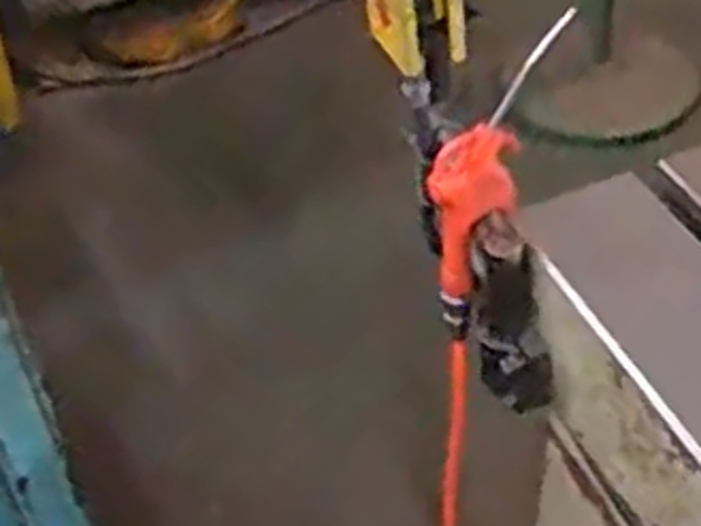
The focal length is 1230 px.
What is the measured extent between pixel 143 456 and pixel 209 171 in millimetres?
598

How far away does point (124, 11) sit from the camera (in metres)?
2.296

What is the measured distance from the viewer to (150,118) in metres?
2.325

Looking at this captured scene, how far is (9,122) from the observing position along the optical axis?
2071mm

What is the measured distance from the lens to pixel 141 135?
2311 millimetres

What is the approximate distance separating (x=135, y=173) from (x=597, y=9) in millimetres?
893

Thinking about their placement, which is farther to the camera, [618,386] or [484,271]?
[484,271]

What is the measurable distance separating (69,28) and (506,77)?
0.799m

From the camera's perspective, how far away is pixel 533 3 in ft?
7.320

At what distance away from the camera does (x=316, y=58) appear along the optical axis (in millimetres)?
2294

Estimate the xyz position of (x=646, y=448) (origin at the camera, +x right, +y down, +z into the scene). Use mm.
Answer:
(191, 120, 784)

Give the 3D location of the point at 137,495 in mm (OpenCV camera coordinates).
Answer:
(-310, 340, 1829)

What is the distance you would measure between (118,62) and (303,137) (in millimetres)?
388

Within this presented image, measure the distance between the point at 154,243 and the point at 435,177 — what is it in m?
1.385

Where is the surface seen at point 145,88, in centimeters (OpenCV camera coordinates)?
(-37.9, -32.5, 233.8)

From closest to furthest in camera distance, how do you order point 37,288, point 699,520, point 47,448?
point 699,520 → point 47,448 → point 37,288

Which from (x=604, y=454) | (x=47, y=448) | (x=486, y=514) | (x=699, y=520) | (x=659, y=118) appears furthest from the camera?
(x=659, y=118)

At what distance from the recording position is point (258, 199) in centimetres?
218.4

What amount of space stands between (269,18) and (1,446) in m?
1.533

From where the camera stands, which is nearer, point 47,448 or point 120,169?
point 47,448

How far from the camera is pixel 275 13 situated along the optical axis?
236.3cm

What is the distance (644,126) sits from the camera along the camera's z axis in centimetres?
229.9

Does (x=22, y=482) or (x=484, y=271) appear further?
(x=22, y=482)
